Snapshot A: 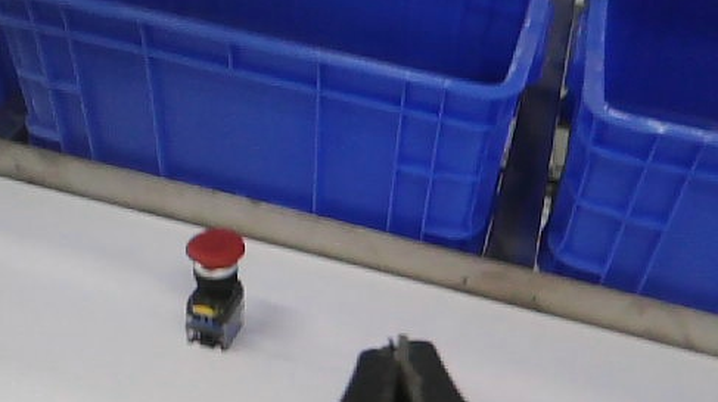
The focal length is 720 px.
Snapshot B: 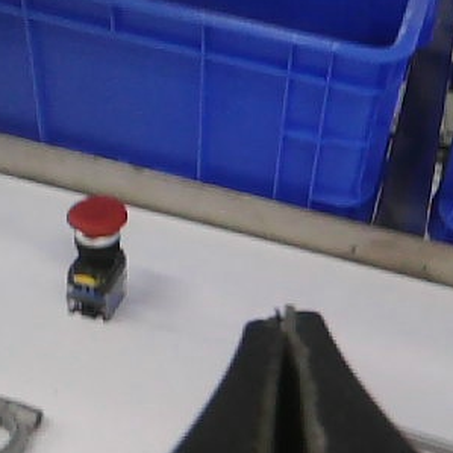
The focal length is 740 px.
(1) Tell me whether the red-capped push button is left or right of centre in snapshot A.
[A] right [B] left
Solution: [B]
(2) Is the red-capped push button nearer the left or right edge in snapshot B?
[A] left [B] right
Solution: [A]
